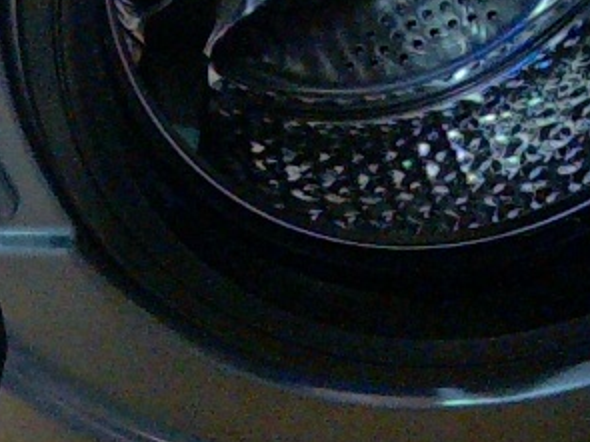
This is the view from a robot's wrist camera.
the camera and point 15,37 less than 500 millimeters apart?
=> Yes
Give the pixel coordinates of the perforated steel drum.
=> 469,65
